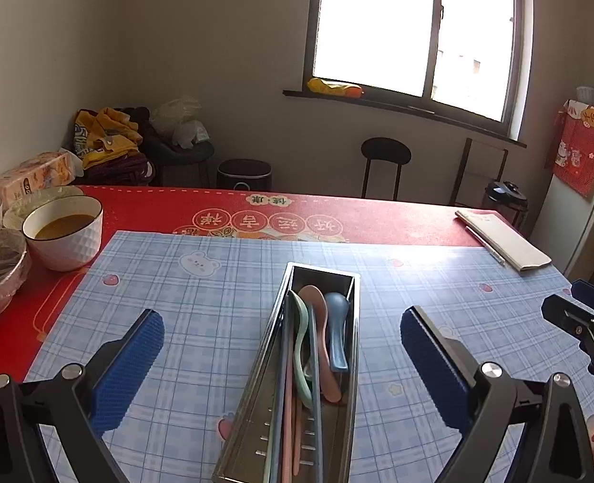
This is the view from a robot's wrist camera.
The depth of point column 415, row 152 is 54.9 inches.
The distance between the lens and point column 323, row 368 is 10.7 inches.
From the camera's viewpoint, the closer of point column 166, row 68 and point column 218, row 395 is point column 218, row 395.
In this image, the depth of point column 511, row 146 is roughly 55.5 inches.
